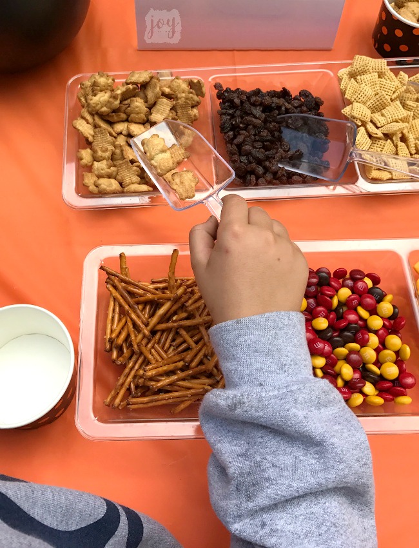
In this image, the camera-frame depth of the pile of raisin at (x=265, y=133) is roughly 64 centimetres.
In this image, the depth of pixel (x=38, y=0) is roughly 59 centimetres.
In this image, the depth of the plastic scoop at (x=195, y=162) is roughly 64 centimetres.
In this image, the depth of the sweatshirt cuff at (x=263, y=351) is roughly 46 centimetres.
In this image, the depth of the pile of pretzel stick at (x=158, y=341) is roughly 58 centimetres.
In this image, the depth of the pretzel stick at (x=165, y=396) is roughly 55 centimetres.
